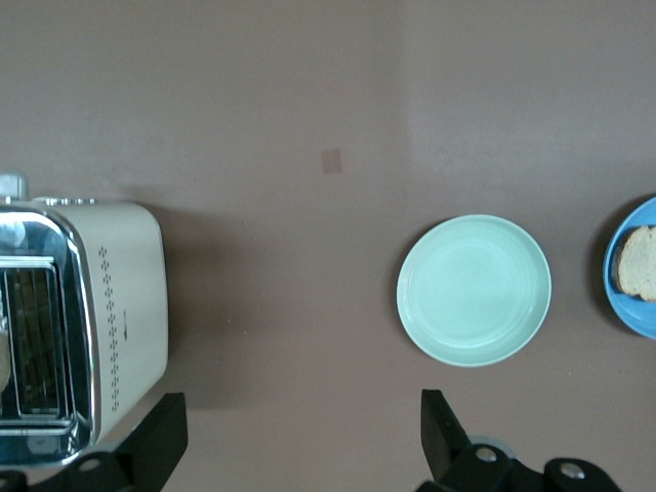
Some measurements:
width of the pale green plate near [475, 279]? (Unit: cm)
The pale green plate near [475, 279]: about 19.8 centimeters.
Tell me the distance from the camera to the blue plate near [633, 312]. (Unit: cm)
Around 51.8 centimeters.
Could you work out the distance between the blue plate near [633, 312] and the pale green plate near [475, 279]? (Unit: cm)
Around 21.4 centimeters, point to point.
